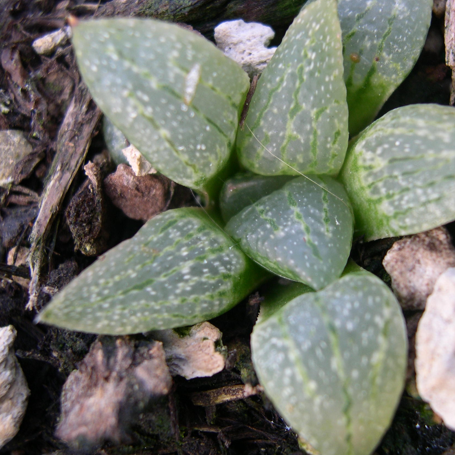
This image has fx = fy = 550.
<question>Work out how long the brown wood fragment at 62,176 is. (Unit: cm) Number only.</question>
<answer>2.2</answer>
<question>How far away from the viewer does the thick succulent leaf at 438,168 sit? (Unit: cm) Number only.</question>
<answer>4.1</answer>
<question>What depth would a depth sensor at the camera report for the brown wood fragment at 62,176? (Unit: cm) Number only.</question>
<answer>5.4</answer>
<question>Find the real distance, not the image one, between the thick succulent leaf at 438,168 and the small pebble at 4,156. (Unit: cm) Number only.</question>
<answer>4.3</answer>
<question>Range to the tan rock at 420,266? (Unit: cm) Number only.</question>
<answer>4.7</answer>
